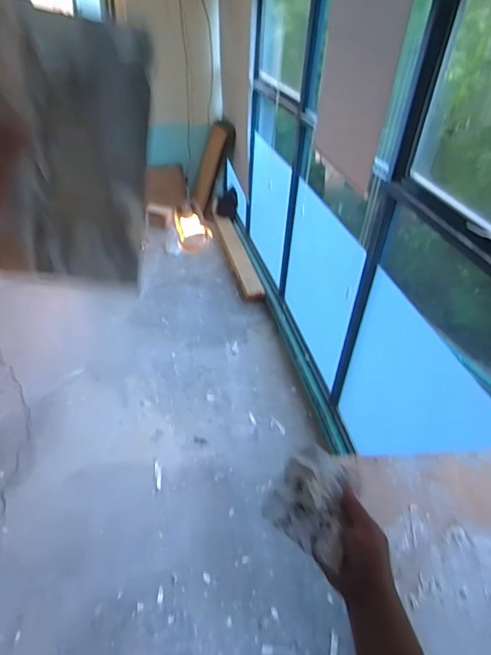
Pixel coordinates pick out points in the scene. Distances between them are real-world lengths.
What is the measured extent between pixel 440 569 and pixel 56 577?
223.6 centimetres

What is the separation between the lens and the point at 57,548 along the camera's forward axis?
2300 mm

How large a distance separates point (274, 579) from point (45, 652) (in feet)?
3.785

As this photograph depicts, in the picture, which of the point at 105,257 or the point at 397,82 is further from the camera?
the point at 397,82

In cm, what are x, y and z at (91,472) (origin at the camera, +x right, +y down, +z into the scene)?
(-100.0, 94.0, 262.1)

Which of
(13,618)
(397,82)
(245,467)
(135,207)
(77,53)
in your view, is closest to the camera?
(77,53)

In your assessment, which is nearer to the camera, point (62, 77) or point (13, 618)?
point (62, 77)

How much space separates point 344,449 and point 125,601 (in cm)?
152.5

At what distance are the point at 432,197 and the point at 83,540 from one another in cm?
255.9

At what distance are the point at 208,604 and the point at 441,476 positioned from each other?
1.782 metres

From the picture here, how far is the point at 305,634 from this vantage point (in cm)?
198.5

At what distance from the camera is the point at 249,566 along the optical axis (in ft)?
7.211

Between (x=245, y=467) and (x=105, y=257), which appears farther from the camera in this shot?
(x=245, y=467)

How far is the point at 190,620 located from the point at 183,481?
0.744m

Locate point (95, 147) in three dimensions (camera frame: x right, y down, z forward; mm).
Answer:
(-112, -134, 302)

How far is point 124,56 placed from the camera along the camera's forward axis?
0.269 metres

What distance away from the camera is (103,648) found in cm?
193.7

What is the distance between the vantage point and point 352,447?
2593 mm

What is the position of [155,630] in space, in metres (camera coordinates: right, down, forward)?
(-0.446, 1.499, 1.996)

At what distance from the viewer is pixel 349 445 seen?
8.582 feet

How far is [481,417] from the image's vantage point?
1.629 meters

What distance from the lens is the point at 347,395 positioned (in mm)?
2647

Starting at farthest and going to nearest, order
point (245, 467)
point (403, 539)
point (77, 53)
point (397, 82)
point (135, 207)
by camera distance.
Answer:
point (245, 467) > point (397, 82) > point (403, 539) > point (135, 207) > point (77, 53)
